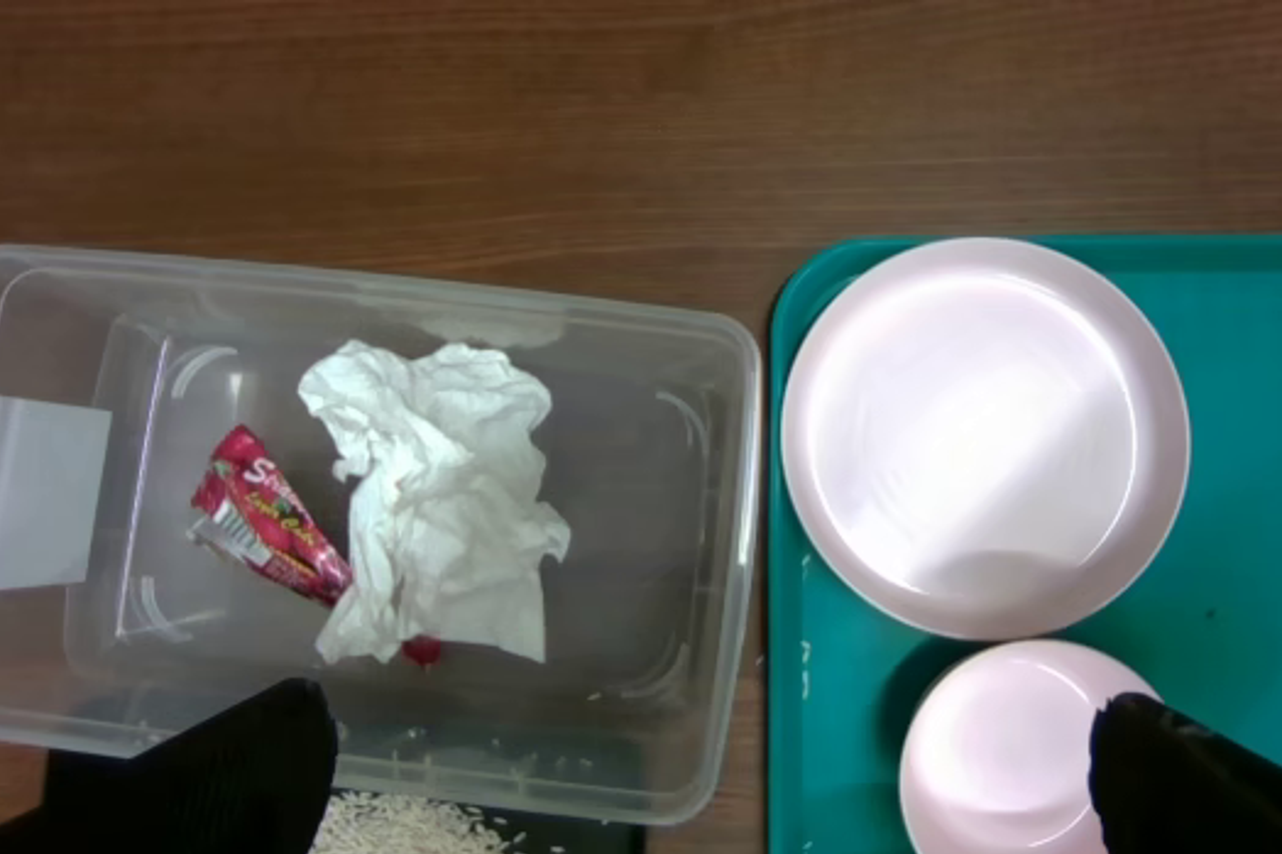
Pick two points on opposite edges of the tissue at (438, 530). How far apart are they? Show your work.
Physical size ≈ 12.7 cm
Opposite edges: (427, 358), (446, 639)
Size in pixels = √((446 − 427)² + (639 − 358)²) = 282 px
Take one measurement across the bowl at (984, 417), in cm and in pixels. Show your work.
Physical size ≈ 18.7 cm
Opposite edges: (781, 440), (1187, 440)
Size in pixels = 1187 − 781 = 406 px
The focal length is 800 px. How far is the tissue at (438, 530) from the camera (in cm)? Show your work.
Distance from the camera = focal length × physical size / size in pixels = 800 × 12.7 / 282 = 36.0 cm
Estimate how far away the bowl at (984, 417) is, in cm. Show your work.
Distance from the camera = focal length × physical size / size in pixels = 800 × 18.7 / 406 = 36.8 cm
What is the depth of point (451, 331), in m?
0.348
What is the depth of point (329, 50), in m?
0.422
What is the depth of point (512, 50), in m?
0.418
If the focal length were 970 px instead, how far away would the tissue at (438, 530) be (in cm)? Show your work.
Distance from the camera = focal length × physical size / size in pixels = 970 × 12.7 / 282 = 43.7 cm
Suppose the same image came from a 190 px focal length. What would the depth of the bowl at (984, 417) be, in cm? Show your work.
Distance from the camera = focal length × physical size / size in pixels = 190 × 18.7 / 406 = 8.8 cm
